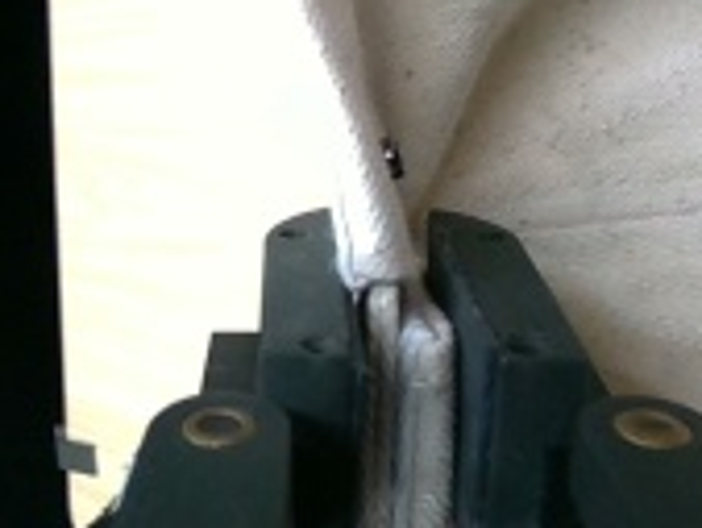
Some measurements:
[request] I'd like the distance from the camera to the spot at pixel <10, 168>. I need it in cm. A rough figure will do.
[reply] The camera sees the spot at pixel <10, 168> at a depth of 76cm.
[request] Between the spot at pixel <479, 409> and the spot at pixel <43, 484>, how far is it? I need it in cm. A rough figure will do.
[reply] The direct distance between the spot at pixel <43, 484> and the spot at pixel <479, 409> works out to 83cm.
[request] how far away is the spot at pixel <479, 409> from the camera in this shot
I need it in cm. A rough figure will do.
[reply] The spot at pixel <479, 409> has a depth from the camera of 8cm.
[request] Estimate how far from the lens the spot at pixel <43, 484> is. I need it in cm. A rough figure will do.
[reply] The camera is separated from the spot at pixel <43, 484> by 83cm.
